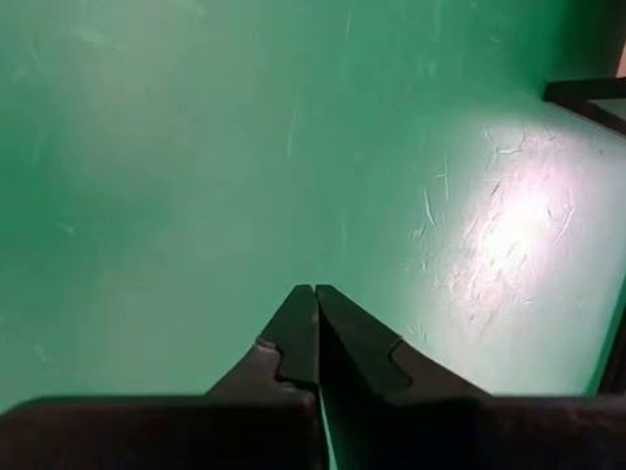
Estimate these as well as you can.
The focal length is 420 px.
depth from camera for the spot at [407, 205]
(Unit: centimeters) 21.9
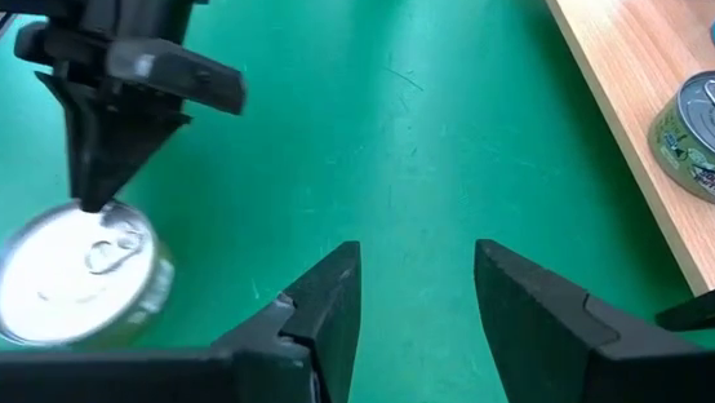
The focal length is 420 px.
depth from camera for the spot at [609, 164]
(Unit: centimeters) 31.2
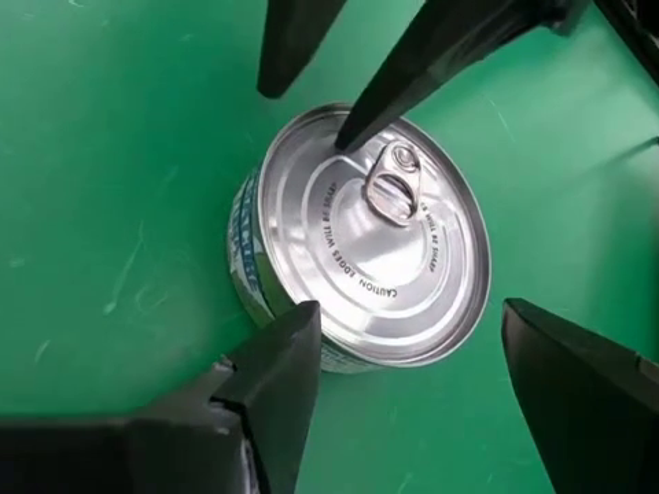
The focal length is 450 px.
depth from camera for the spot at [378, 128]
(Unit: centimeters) 13.0
